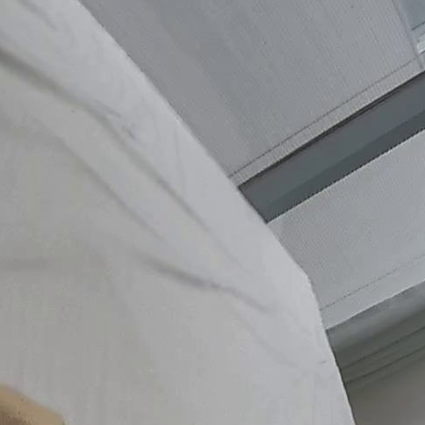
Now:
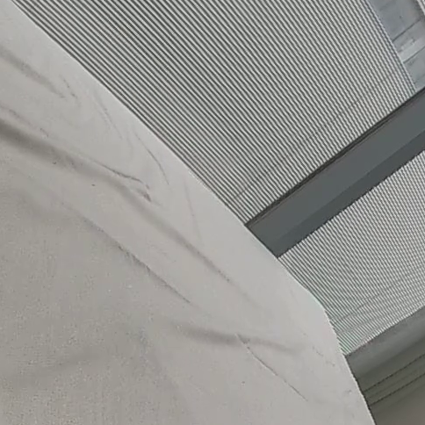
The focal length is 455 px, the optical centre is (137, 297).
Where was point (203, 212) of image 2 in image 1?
[190, 163]
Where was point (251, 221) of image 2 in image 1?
[242, 184]
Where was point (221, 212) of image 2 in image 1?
[208, 164]
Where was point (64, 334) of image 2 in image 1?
[16, 240]
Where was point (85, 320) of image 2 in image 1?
[42, 231]
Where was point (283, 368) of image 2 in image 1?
[253, 323]
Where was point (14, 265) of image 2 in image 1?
out of view
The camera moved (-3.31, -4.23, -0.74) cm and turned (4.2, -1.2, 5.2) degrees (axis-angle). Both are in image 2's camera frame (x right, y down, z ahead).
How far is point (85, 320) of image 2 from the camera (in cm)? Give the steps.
In image 1: (42, 231)
Lens distortion: small
Corrected for the turn = (42, 231) rotated by (-4.2, 1.2, -5.2) degrees = (49, 273)
Shift in y = 273 - 320 = -47 px
Pixels from centre = 273 - 297 = -24 px
Depth = (focal length × move down - pixels from centre × move ahead) / shift = (455 × (-4.23) - (-24) × (-0.74)) / (-47) = (-1924.65 - 17.76) / (-47) = -1942.41 / (-47) = 41.3 cm
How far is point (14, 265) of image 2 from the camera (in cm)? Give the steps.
In image 1: out of view, so can't triangulate
Estimated depth ≈ 37.2 cm
